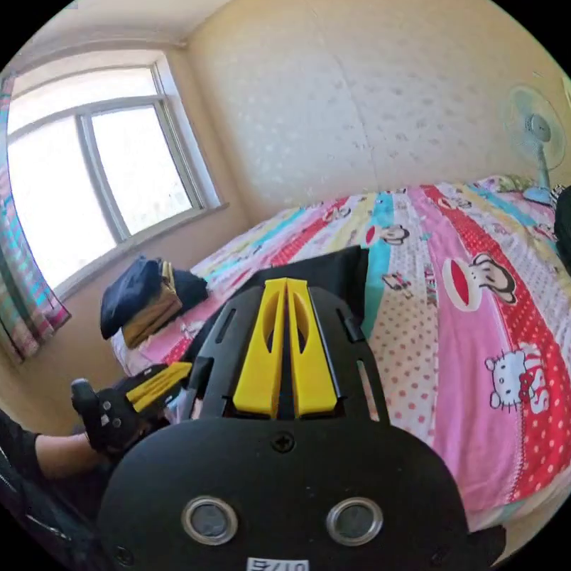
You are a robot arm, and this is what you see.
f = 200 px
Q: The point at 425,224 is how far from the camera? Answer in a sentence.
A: It's roughly 60.6 cm from the lens.
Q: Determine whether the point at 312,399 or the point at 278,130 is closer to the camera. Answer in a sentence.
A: That would be the point at 312,399.
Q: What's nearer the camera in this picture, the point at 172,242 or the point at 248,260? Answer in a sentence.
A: It looks like the point at 248,260 is nearer.
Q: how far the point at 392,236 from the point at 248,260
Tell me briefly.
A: Somewhere around 57.2 cm.
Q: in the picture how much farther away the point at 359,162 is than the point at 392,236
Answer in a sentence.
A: My estimate is 67.1 cm.
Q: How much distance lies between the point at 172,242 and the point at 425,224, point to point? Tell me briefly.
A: Best guess: 155.0 cm.
